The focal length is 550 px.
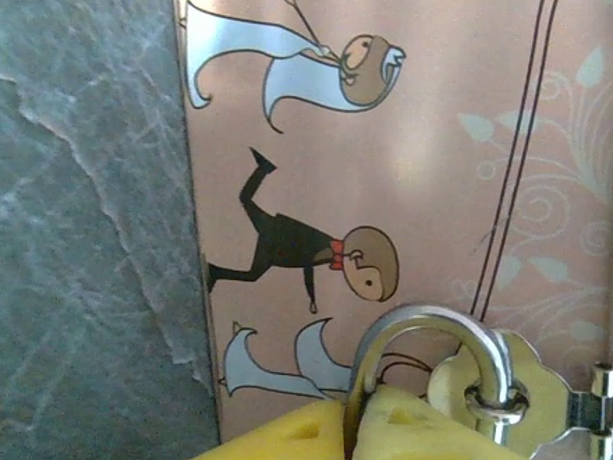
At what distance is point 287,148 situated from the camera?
9.8 centimetres

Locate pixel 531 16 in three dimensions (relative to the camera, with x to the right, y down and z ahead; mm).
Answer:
(36, -34, 85)

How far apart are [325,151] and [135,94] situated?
32mm

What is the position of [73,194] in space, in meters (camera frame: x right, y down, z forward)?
(-0.032, -0.005, 0.077)

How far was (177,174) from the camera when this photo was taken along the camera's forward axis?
0.324 ft

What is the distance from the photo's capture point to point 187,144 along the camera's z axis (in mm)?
101

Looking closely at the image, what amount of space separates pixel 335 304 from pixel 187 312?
0.027 meters

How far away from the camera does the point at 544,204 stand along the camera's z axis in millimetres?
89

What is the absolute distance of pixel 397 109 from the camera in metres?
0.092

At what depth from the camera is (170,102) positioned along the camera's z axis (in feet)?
0.315

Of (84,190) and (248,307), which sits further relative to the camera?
(248,307)

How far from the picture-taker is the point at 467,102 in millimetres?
89

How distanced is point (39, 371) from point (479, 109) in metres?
0.075

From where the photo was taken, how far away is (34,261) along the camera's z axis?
0.072m

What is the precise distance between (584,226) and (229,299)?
0.065 meters

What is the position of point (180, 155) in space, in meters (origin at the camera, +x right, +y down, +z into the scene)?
(-0.022, -0.013, 0.099)

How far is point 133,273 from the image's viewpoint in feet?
0.292

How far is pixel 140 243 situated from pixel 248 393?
39 mm

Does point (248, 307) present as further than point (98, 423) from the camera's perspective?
Yes
